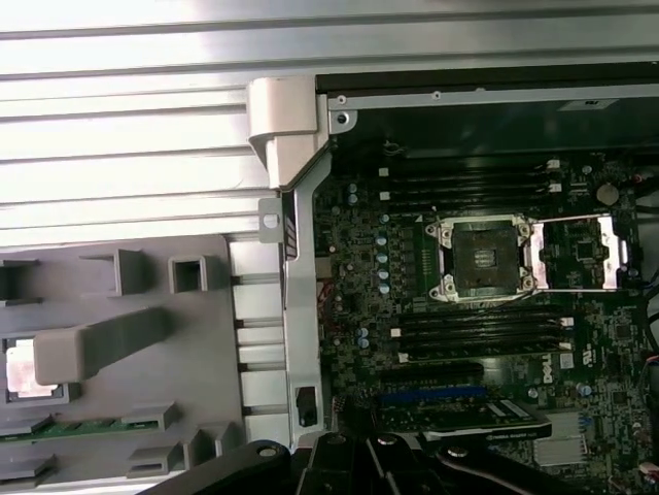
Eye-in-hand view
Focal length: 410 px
Query: depth check: the spot at (598, 107) vs the cpu @ (23, 369), which is farther
Answer in a sentence.
Result: Ranking the spot at (598, 107) and the cpu @ (23, 369) by depth, the farther comes out as the cpu @ (23, 369).
Query: How far does the camera sit from the spot at (586, 38)? Answer in a sentence.
Result: From the lens, the spot at (586, 38) is about 38.0 cm away.
Query: Find the distance between the spot at (598, 107) and the cpu @ (23, 369). Answer in a sentence.
Result: From the spot at (598, 107) to the cpu @ (23, 369) it is 47.5 cm.
Query: Estimate the real-world distance between the spot at (644, 336) and the spot at (82, 231). Answer in a sentence.
Result: Between the spot at (644, 336) and the spot at (82, 231), the distance is 51.7 cm.
Query: Along the optical axis, what's the offset from the spot at (317, 168) to the spot at (644, 336)? Answer in a sentence.
Result: The depth gap between the spot at (317, 168) and the farther spot at (644, 336) is 13.8 cm.
Query: Please determine how far apart the spot at (612, 327) and the spot at (317, 168) are. Answer in a sentence.
Result: A string stretched from the spot at (612, 327) to the spot at (317, 168) would measure 31.4 cm.
